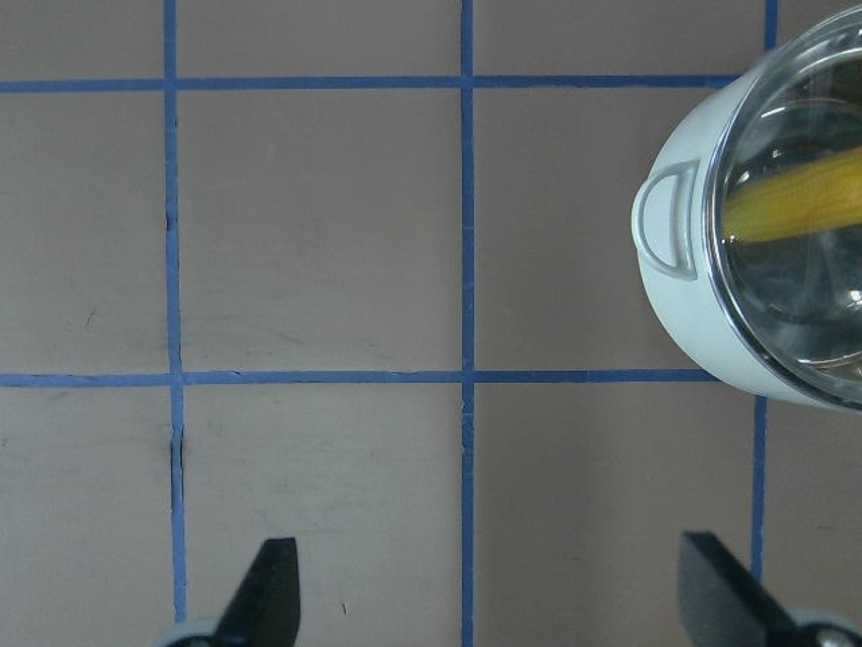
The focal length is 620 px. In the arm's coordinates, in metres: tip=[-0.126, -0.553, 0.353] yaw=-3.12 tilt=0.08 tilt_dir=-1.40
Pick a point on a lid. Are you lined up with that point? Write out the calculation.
Lid: at (783, 209)
Going straight down, the gripper lands at: (455, 384)
Offset right in the picture ≈ 0.221 m
Offset up in the picture ≈ 0.125 m
Picture right, in the arm's axes = (cos(yaw), sin(yaw)) = (cos(-3.12), sin(-3.12)) = (-1.000, -0.022)
Picture up, in the arm's axes = (-sin(yaw), cos(yaw)) = (0.022, -1.000)
Move = offset right × picture right + offset up × picture up = 0.221 × (-1.000, -0.022) + 0.125 × (0.022, -1.000) = (-0.218, -0.130) m
New position = tip + move = (-0.126, -0.553) + (-0.218, -0.130) = (-0.344, -0.683) m
Length of the move = √((-0.218)² + (-0.130)²) = 0.254 m
Lined up (within 0.02 m)? 0.254 ≥ 0.02, so no
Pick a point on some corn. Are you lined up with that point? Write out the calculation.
Corn: at (812, 198)
Going straight down, the gripper lands at: (455, 384)
Offset right in the picture ≈ 0.240 m
Offset up in the picture ≈ 0.132 m
Picture right, in the arm's axes = (cos(yaw), sin(yaw)) = (cos(-3.12), sin(-3.12)) = (-1.000, -0.022)
Picture up, in the arm's axes = (-sin(yaw), cos(yaw)) = (0.022, -1.000)
Move = offset right × picture right + offset up × picture up = 0.240 × (-1.000, -0.022) + 0.132 × (0.022, -1.000) = (-0.237, -0.137) m
New position = tip + move = (-0.126, -0.553) + (-0.237, -0.137) = (-0.363, -0.690) m
Length of the move = √((-0.237)² + (-0.137)²) = 0.274 m
Lined up (within 0.02 m)? 0.274 ≥ 0.02, so no
